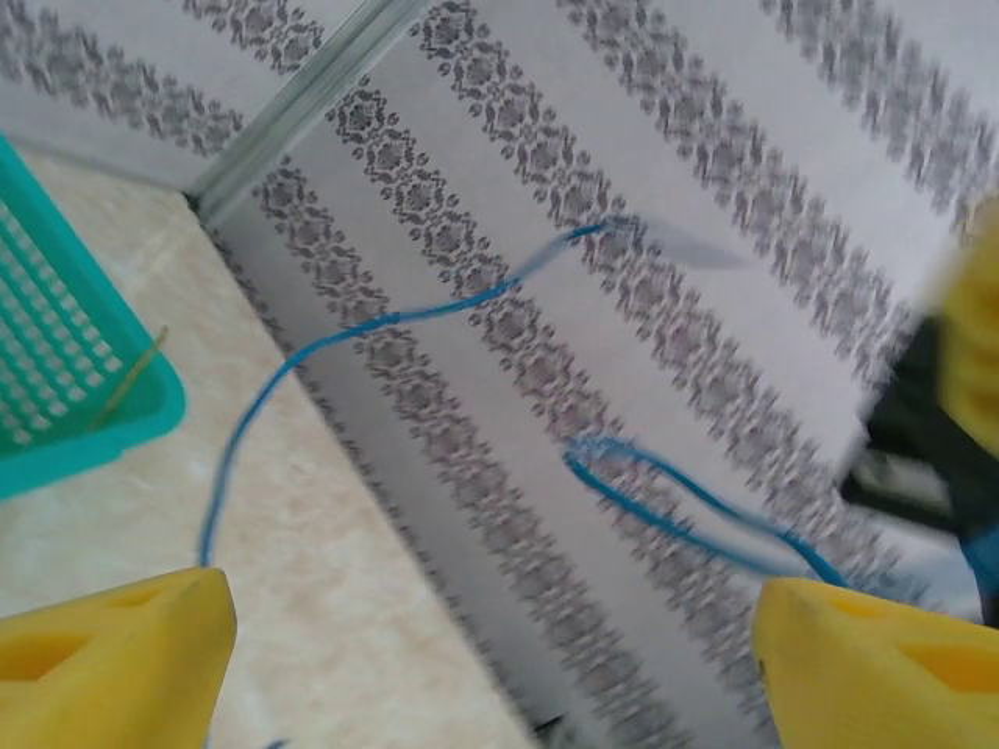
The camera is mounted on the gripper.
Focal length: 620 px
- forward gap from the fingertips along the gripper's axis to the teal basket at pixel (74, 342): 24.1 centimetres.
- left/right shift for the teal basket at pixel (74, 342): 23.2 centimetres to the left.
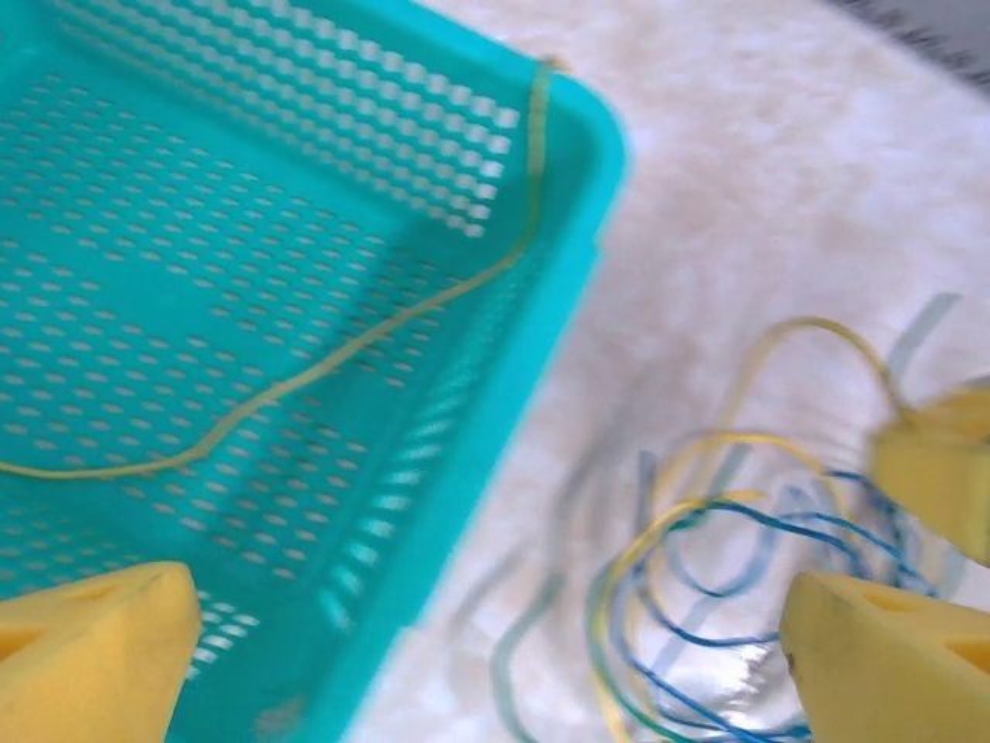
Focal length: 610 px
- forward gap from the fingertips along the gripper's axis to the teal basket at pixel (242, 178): 25.9 centimetres.
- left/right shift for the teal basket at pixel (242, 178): 13.0 centimetres to the left.
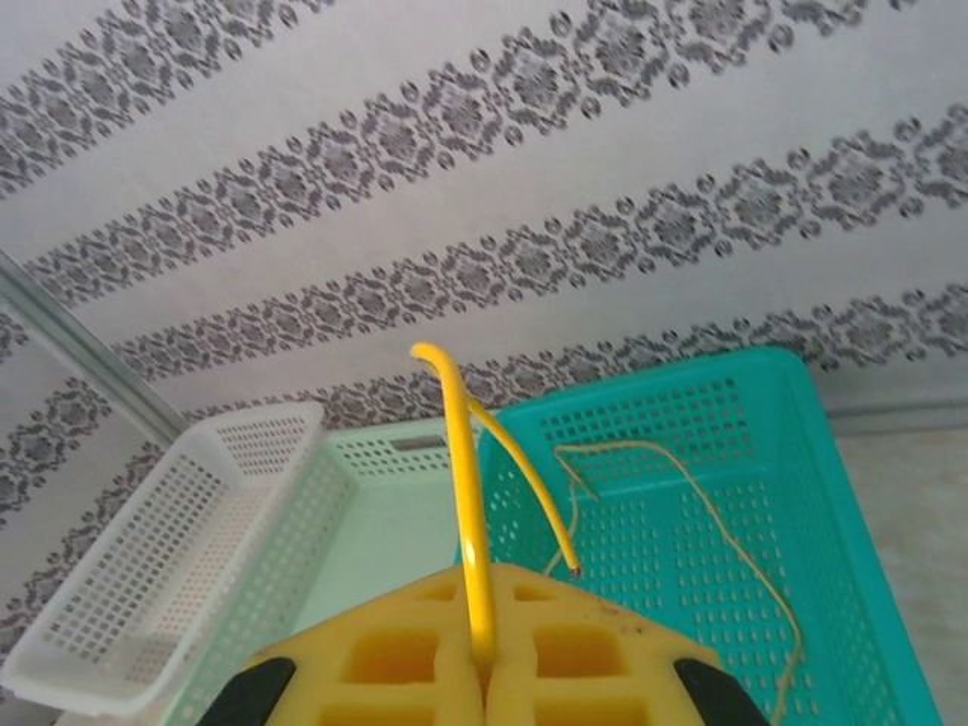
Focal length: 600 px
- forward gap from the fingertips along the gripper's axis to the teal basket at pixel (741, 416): 34.3 centimetres.
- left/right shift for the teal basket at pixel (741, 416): 20.8 centimetres to the right.
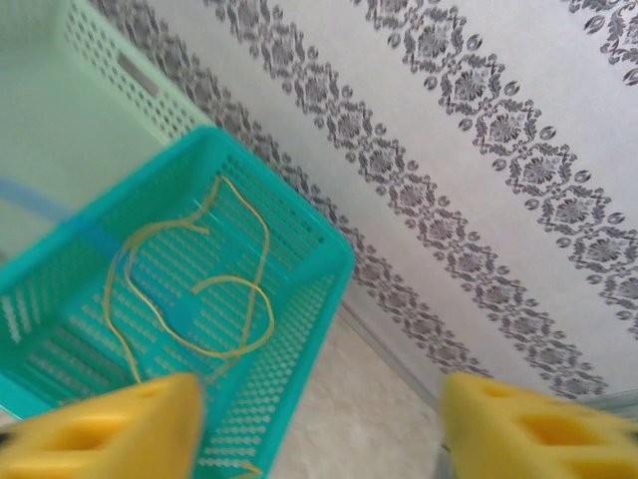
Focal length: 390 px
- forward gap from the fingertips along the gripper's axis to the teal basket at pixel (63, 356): 21.4 centimetres.
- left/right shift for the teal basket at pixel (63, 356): 23.9 centimetres to the left.
